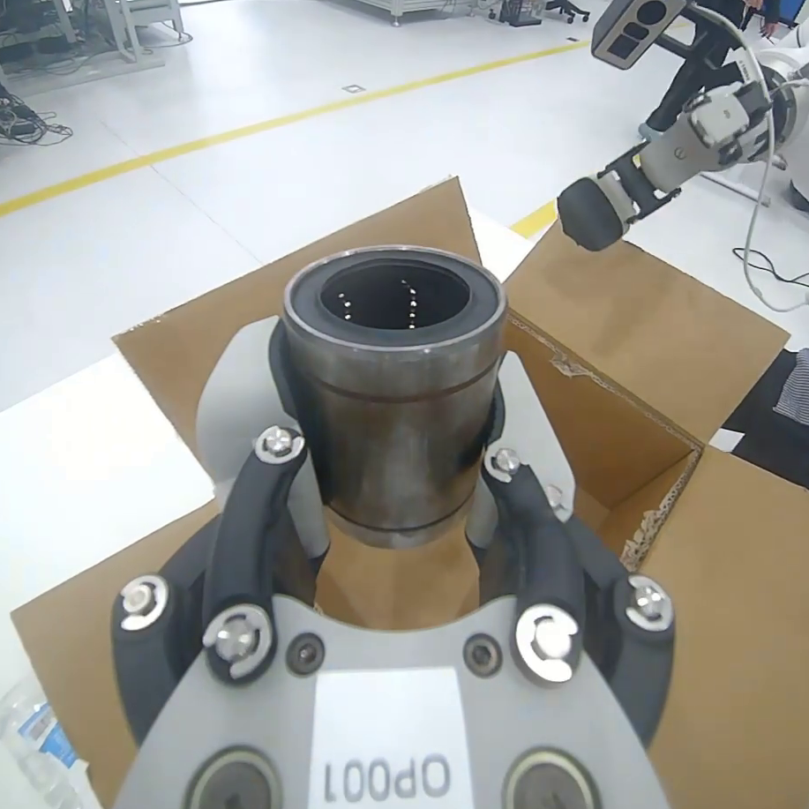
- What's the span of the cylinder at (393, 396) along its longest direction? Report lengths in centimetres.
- 8.2 centimetres.
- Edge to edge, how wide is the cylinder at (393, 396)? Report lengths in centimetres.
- 5.2 centimetres.
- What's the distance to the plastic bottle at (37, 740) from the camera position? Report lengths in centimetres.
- 26.3 centimetres.
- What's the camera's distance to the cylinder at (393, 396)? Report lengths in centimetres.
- 8.7 centimetres.
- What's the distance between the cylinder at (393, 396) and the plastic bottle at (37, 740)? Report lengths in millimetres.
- 405 millimetres.
